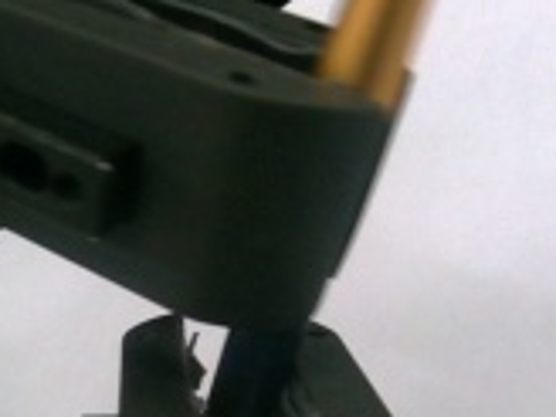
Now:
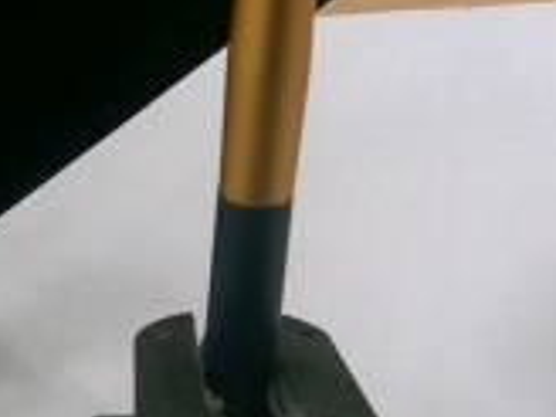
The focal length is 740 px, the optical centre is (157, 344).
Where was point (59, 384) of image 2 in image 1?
[92, 378]
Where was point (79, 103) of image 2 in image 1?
hidden
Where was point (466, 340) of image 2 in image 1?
[543, 330]
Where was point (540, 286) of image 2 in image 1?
out of view
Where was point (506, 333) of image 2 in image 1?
out of view
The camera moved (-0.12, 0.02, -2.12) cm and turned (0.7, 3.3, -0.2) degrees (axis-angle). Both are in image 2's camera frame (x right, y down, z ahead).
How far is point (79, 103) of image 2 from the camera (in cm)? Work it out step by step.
In image 1: hidden, so can't triangulate
Depth by eye ≈ 113.0 cm
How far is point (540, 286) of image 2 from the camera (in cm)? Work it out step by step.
In image 1: out of view, so can't triangulate
Depth by eye ≈ 24.2 cm
